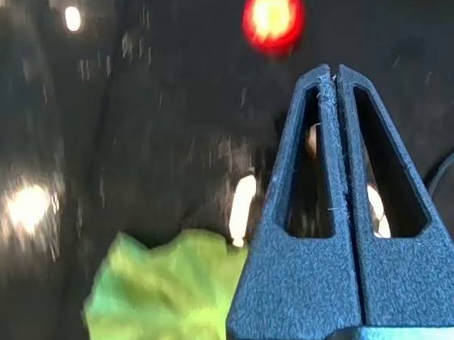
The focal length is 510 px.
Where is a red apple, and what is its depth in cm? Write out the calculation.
Location: (273, 17)
Opposite edges: (242, 18), (304, 18)
Size in pixels = 304 − 242 = 62 px
Actual size ≈ 3.7 cm
Depth = focal length × actual size ÷ size in pixels = 510 × 3.7 ÷ 62 = 30.4 cm
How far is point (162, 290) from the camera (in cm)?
29.6
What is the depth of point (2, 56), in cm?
31.0
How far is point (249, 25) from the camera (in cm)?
29.1
